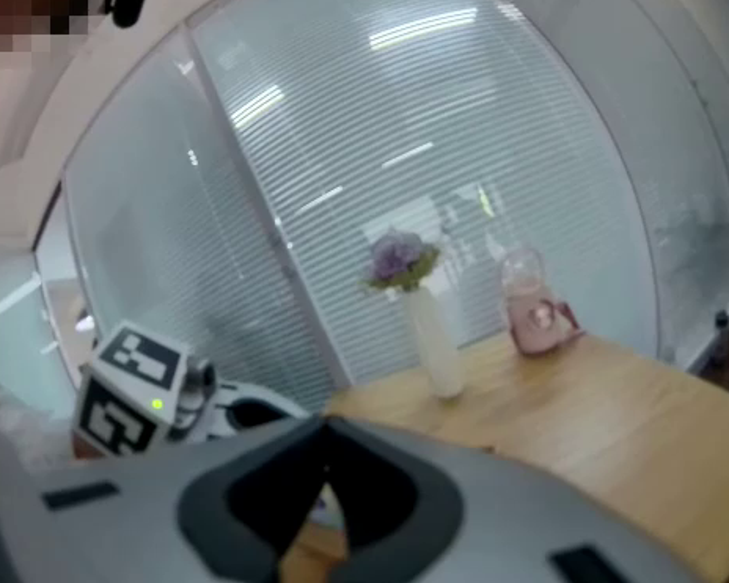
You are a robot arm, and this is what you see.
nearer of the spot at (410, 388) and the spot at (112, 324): the spot at (410, 388)
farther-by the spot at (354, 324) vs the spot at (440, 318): 0.233 meters
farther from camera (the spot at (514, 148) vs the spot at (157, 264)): the spot at (157, 264)
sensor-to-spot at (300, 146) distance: 0.598 meters
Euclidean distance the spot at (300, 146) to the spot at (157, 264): 0.655 meters
